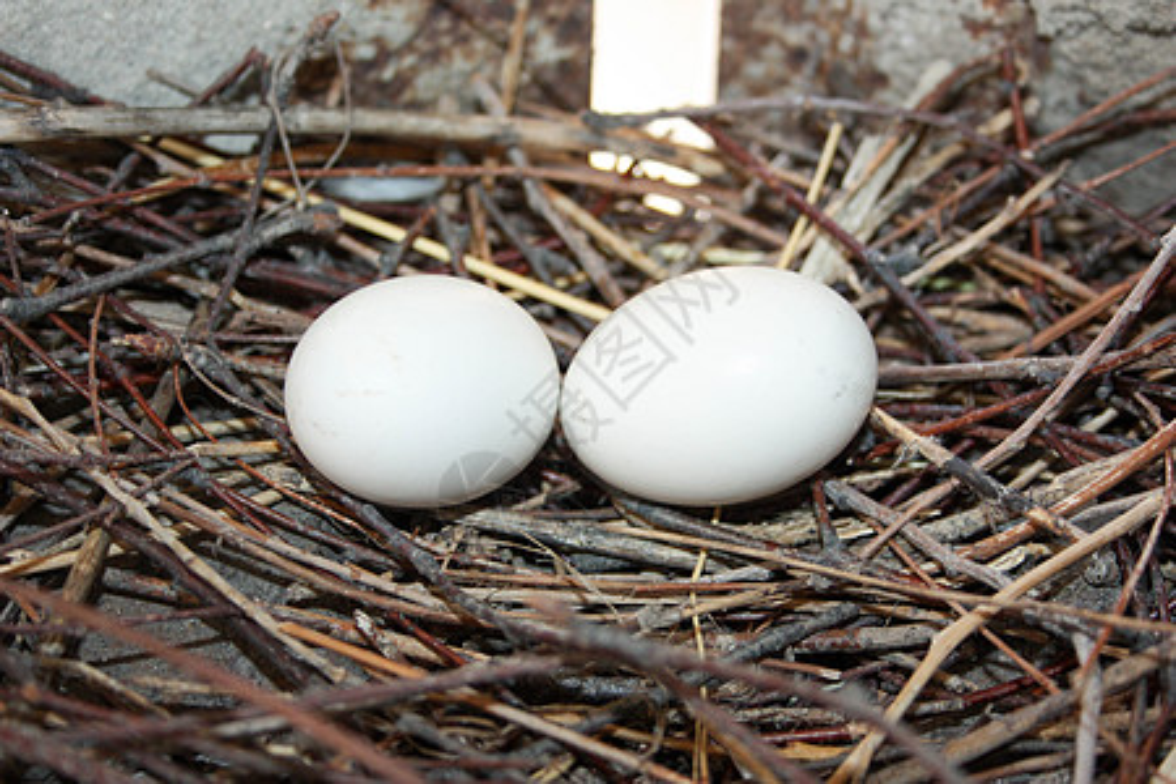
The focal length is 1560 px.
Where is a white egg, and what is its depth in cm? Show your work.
Location: (719, 388)
Edge pixels: (563, 424), (874, 348)
Apparent size = √((874 - 563)² + (424 - 348)²) = 320 px
Physical size ≈ 3.9 cm
Distance from the camera = focal length × physical size / apparent size = 1560 × 3.9 / 320 = 19.0 cm
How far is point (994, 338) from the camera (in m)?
0.223
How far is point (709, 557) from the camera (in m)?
0.200
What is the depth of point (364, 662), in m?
0.182
